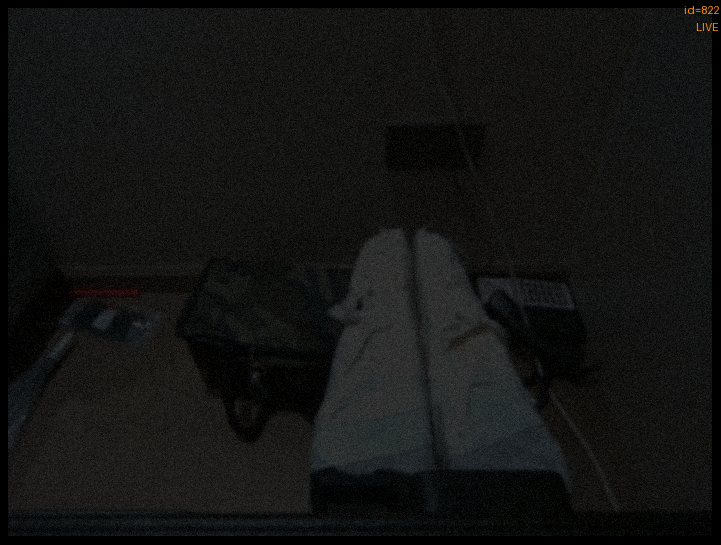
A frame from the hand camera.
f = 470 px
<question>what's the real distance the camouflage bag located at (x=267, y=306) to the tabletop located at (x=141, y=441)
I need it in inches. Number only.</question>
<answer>13.2</answer>
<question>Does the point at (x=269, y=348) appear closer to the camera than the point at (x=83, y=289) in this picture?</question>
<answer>yes</answer>
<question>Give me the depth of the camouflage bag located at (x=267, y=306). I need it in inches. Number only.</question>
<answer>32.7</answer>
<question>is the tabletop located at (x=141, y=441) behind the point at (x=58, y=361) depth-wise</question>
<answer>no</answer>
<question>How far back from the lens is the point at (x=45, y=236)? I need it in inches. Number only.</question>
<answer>40.5</answer>
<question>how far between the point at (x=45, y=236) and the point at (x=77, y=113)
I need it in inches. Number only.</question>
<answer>13.4</answer>
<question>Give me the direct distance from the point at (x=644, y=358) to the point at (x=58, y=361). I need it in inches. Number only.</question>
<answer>43.2</answer>
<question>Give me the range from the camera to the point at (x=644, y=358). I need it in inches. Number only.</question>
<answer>28.3</answer>
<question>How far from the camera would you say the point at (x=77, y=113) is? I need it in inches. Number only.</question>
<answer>32.7</answer>
